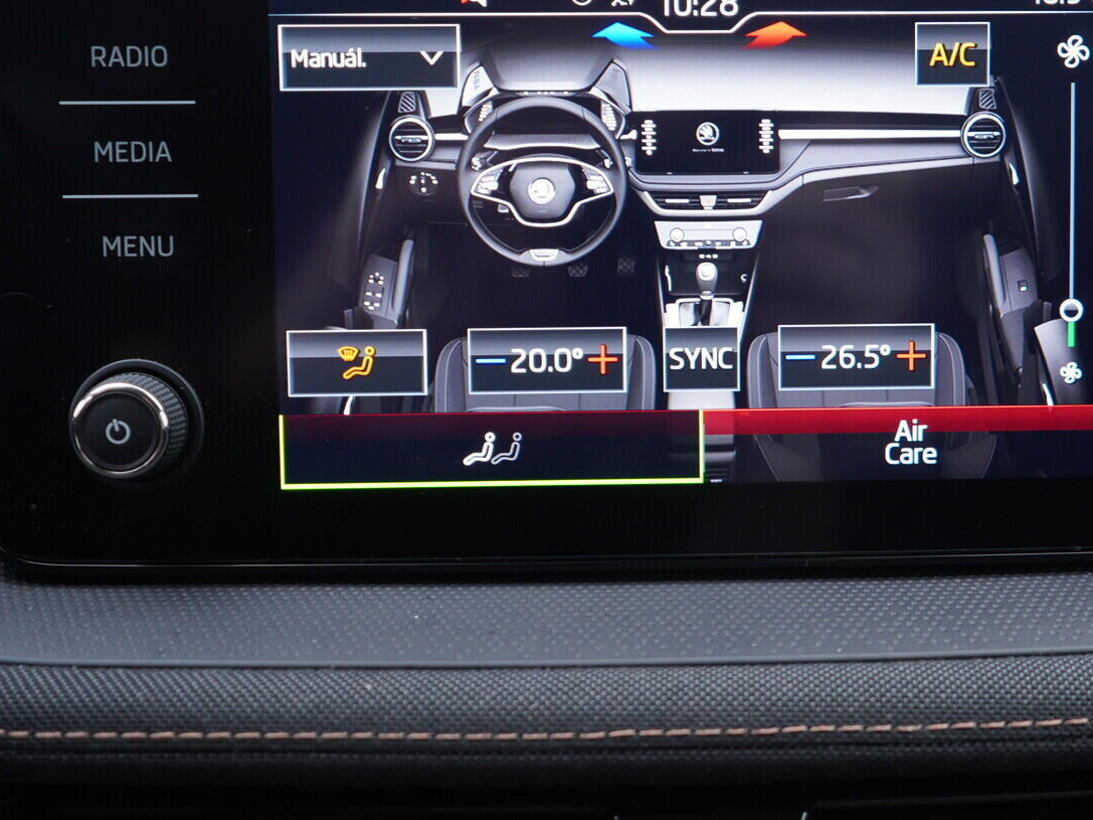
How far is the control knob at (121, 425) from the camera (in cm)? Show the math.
Edges: (69, 425), (188, 425)
Real size: about 2.4 cm
Size in the image = 188 - 69 = 119 px
Focal length: about 1450 px
Distance from the camera = focal length * real size / size in the image = 1450 * 2.4 / 119 = 29.2 cm
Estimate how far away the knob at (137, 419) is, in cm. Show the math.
Edges: (69, 425), (189, 425)
Real size: about 2.4 cm
Size in the image = 189 - 69 = 120 px
Distance from the camera = focal length * real size / size in the image = 1450 * 2.4 / 120 = 29.0 cm
